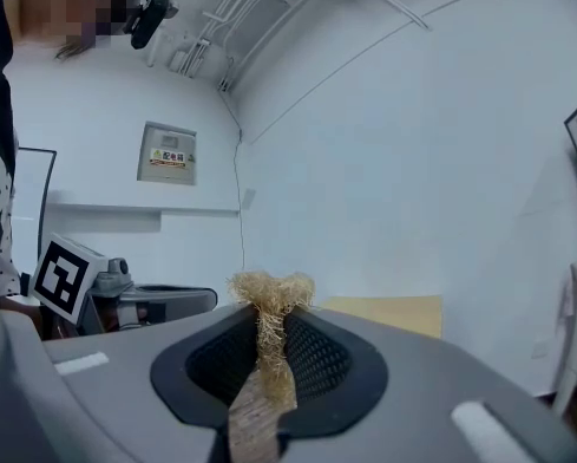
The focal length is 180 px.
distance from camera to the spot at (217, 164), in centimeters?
148.1 centimeters
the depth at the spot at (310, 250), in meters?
1.156 meters
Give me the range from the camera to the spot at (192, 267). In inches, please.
48.9 inches
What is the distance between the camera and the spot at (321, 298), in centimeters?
110.7 centimeters
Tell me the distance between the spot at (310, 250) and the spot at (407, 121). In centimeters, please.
91.1 centimeters
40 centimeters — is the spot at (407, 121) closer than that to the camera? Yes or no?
No
